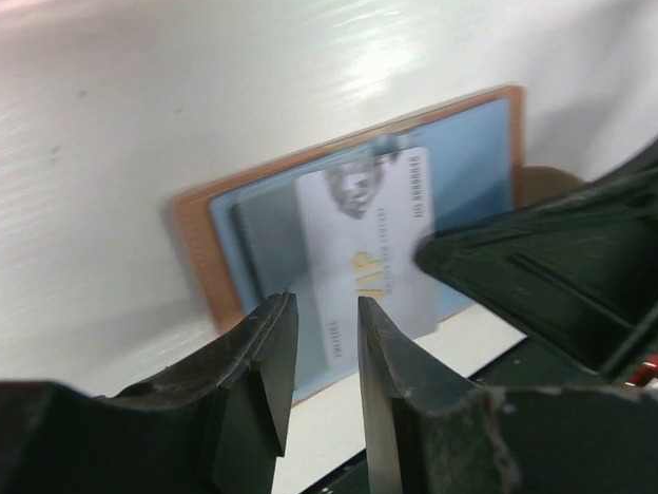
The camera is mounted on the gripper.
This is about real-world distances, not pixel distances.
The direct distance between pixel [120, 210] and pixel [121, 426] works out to 11 centimetres.
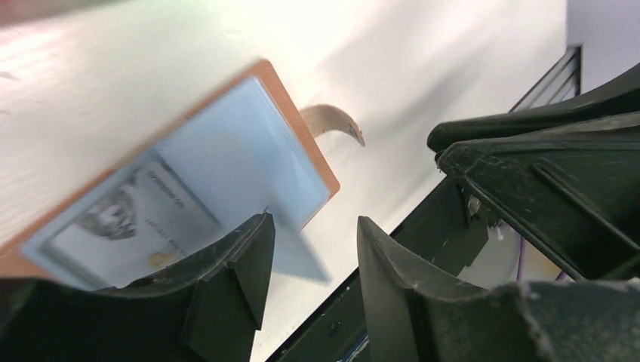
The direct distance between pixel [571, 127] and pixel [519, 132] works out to 2 centimetres.
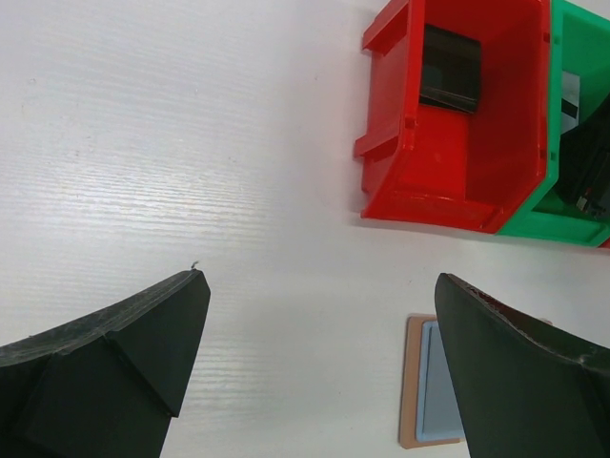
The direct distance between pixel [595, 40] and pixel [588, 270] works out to 22 centimetres.
